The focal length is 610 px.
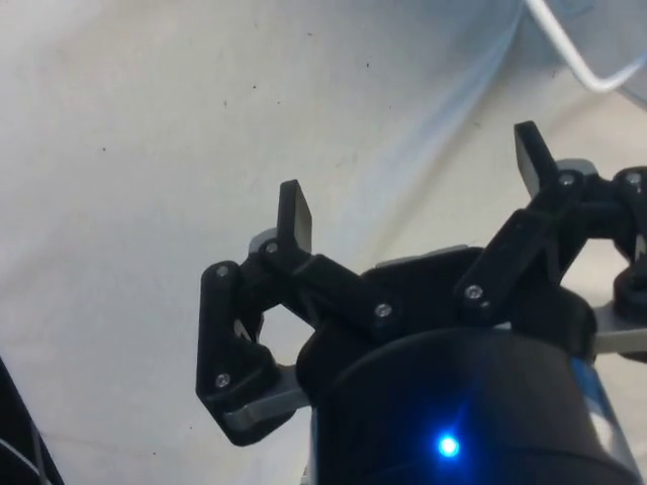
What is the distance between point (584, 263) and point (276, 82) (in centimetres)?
39.0

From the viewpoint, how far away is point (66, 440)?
0.749 m

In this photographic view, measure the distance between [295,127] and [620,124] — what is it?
31.0 cm

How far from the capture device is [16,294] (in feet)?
2.066

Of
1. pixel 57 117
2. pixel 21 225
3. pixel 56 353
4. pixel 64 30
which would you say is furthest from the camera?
pixel 56 353

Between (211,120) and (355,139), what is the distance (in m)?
0.132

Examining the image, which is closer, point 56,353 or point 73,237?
point 73,237

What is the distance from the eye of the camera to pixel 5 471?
790mm

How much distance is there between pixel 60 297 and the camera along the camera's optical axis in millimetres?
637

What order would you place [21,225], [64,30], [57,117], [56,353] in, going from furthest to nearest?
[56,353] > [21,225] > [57,117] > [64,30]

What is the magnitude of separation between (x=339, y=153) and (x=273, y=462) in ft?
1.441

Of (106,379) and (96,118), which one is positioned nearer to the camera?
(96,118)

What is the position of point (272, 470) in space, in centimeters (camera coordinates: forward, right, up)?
(81.4, -7.0, -28.6)

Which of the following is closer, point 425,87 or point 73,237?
point 425,87

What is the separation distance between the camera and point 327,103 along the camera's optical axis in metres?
0.551

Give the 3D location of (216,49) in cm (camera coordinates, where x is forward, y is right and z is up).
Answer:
(51.8, -9.1, 17.1)

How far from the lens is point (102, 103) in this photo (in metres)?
0.533

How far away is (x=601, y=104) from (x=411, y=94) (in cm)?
18.1

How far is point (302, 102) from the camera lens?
0.548 meters

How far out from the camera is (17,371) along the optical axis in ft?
2.246

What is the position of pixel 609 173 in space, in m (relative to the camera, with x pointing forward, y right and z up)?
(0.620, 0.283, 0.080)

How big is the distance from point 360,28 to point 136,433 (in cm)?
53.9

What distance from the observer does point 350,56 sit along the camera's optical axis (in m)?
0.530
